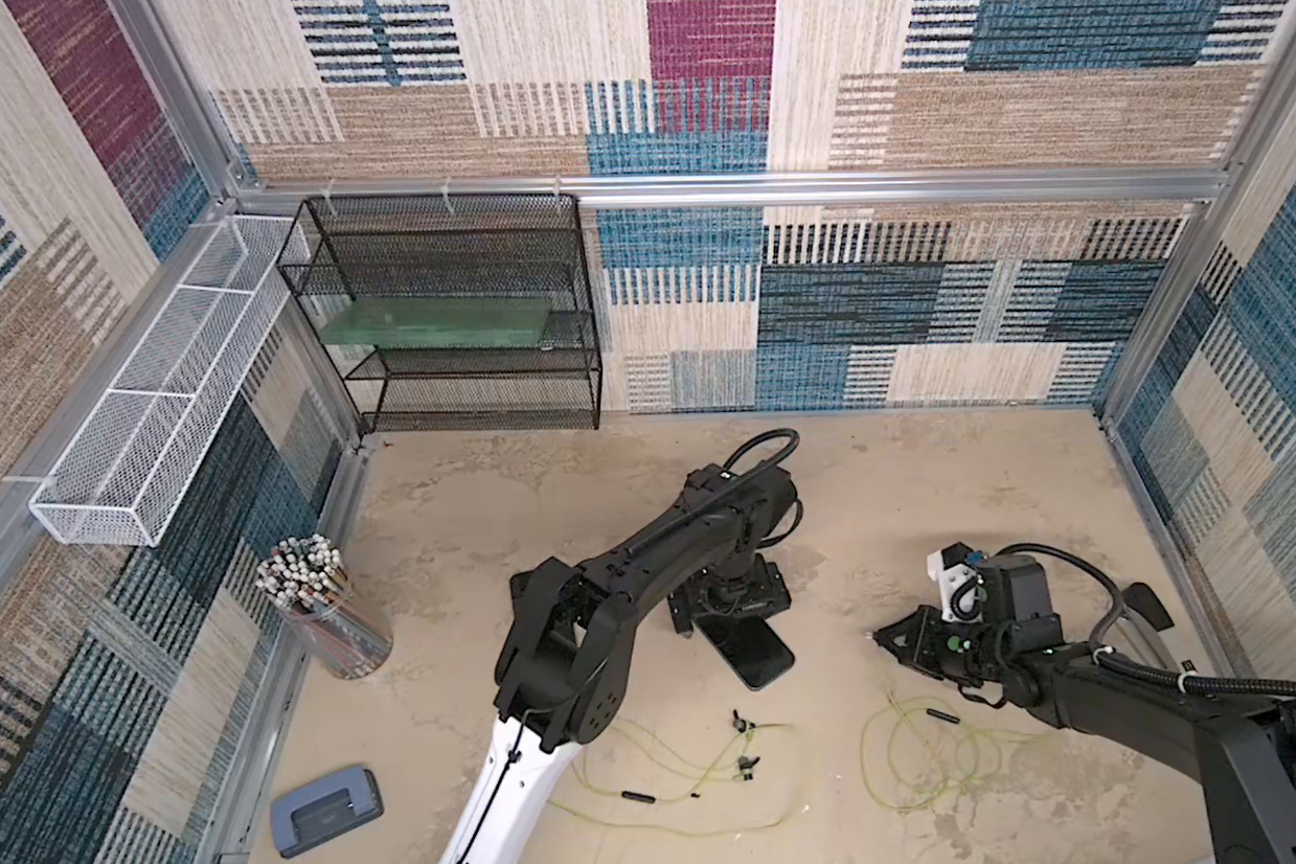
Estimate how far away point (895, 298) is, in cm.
112.8
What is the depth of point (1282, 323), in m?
0.902
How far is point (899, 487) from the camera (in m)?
1.153
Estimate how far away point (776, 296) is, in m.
1.115
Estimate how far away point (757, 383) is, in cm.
123.3
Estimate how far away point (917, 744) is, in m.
0.907
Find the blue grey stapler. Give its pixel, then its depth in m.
(343, 798), 0.848 m
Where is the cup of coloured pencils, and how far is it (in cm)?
(348, 636), 91.2 cm
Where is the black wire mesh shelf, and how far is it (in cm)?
(457, 309), 110.2 cm
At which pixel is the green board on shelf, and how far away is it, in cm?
(380, 321), 99.6 cm
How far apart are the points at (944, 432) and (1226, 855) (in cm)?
80.0
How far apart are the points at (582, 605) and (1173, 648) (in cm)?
72.0
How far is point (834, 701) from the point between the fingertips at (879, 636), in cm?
9.2
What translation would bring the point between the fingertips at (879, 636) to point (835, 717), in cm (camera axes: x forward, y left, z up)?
-0.7, 5.3, -9.3
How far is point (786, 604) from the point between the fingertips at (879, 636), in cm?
11.5
